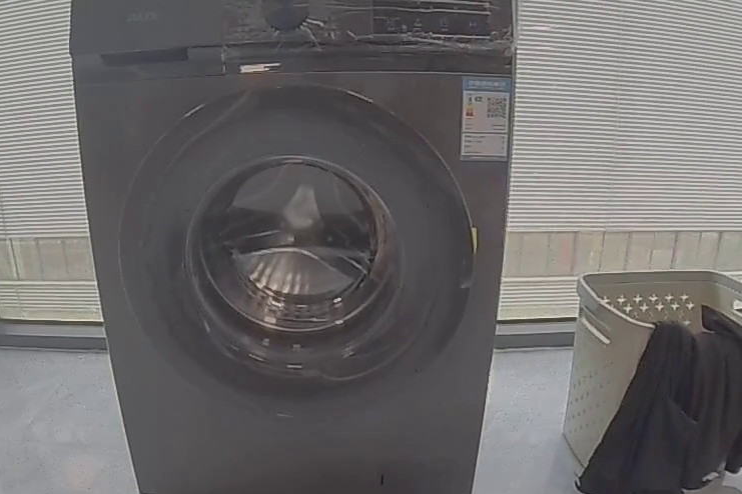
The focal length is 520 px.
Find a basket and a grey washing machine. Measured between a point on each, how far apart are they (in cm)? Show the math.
Basket: pixel (614, 344), depth ≈ 76.1 cm
Grey washing machine: pixel (293, 152), depth ≈ 62.2 cm
Gap in the image plane ≈ 57.3 cm
Depth gap = 76.1 − 62.2 = 13.9 cm
Distance = √(gap in the image plane² + depth gap²) = √(57.3² + 13.9²) = 59.0 cm
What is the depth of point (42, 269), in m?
1.37
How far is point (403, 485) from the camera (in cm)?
79.4
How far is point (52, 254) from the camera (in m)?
1.35
